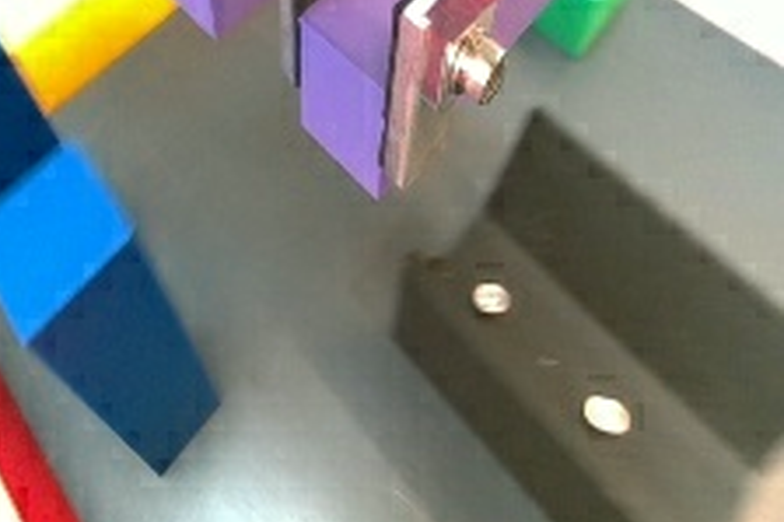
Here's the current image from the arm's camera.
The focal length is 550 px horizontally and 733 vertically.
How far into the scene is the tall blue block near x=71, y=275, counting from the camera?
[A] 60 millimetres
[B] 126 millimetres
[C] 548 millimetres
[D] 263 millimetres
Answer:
B
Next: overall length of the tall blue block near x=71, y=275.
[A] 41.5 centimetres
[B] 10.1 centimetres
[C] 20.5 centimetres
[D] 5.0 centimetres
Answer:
B
